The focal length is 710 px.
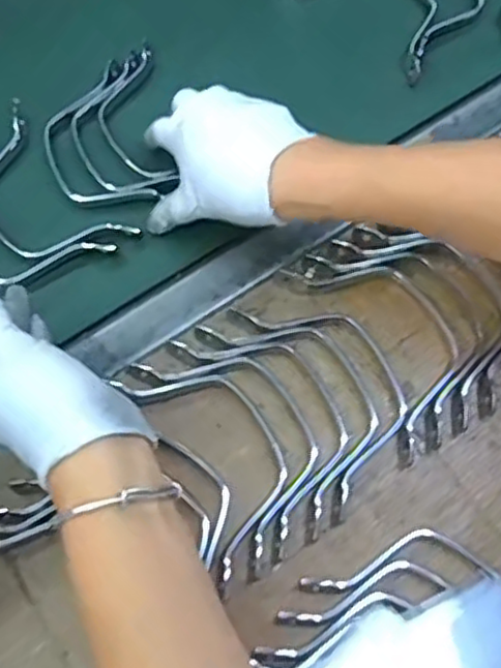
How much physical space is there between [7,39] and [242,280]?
0.290 m

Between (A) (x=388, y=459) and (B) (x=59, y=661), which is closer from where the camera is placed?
(B) (x=59, y=661)

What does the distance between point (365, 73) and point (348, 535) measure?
1.119ft

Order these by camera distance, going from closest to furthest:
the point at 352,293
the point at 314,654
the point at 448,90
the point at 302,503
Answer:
the point at 314,654 → the point at 302,503 → the point at 352,293 → the point at 448,90

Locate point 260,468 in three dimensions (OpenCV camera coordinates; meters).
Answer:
(0.006, 0.081, 0.441)

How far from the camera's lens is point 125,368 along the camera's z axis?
0.462 m

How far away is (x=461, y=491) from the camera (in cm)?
44.1

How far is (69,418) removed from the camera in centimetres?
32.5

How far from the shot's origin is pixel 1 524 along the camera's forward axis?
42.0 centimetres

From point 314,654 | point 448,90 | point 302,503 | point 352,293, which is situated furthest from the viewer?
point 448,90

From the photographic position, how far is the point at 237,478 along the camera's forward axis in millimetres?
438

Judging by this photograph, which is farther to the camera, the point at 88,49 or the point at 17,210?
the point at 88,49

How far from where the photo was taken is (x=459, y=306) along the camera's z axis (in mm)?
476

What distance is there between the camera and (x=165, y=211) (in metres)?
0.477

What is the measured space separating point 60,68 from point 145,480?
36.2 cm

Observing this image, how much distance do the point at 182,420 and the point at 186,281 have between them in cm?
9.5

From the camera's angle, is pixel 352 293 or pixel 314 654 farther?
pixel 352 293

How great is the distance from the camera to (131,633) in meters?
0.304

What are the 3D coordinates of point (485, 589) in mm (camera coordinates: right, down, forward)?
(124, 134, 393)

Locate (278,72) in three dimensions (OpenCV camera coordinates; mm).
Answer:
(22, -205, 545)

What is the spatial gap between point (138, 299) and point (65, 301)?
0.048m

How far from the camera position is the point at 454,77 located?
53.9 cm

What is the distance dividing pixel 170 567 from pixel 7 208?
0.291 m
